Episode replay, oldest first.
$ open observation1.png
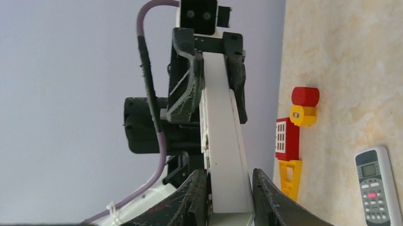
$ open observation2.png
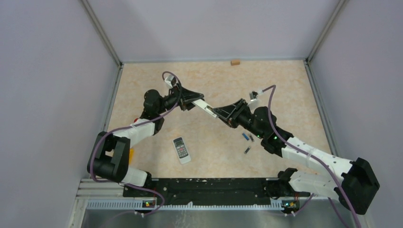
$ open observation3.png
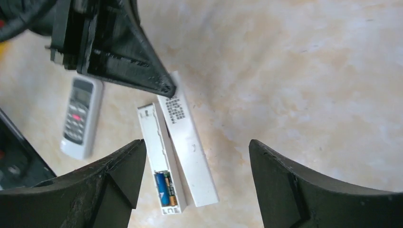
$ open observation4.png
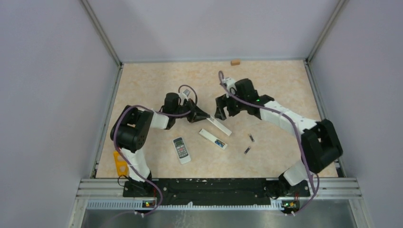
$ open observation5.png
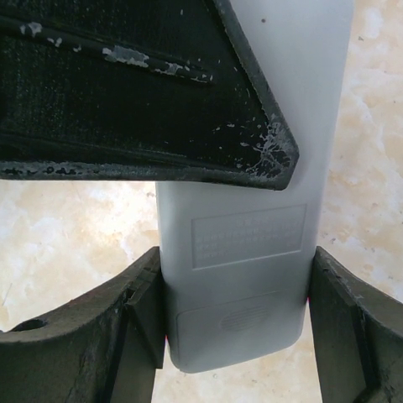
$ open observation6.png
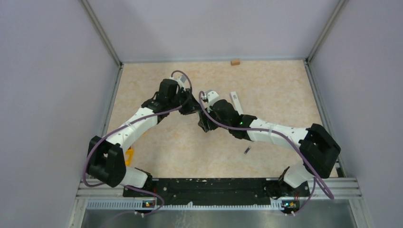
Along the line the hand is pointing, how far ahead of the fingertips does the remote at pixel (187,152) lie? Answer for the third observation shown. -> 3.1 centimeters more.
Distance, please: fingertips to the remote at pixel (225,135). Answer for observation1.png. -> The fingertips are 2.2 centimeters from the remote at pixel (225,135).
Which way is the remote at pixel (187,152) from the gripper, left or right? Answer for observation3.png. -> The remote at pixel (187,152)? left.
